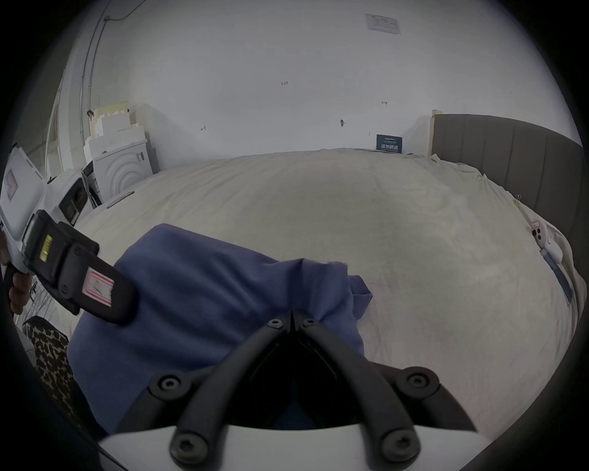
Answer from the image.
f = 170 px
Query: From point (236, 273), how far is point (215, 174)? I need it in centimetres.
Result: Estimated: 53.1 cm.
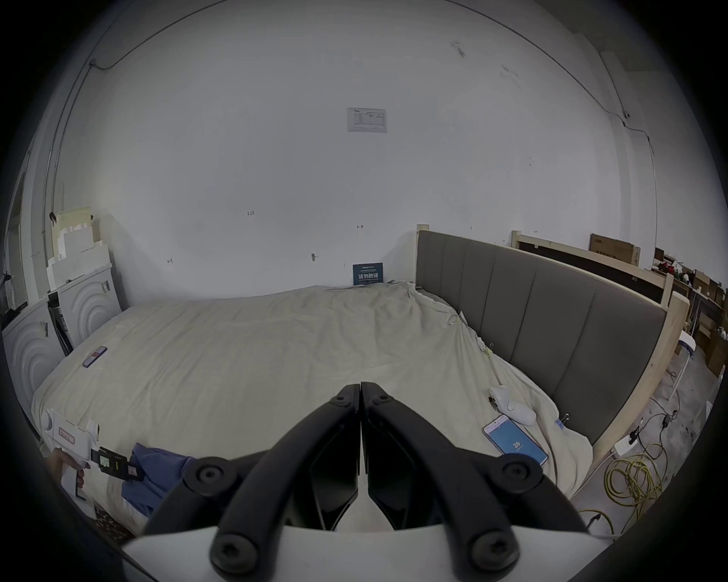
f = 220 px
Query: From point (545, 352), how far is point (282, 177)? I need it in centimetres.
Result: Estimated: 131.1 cm.
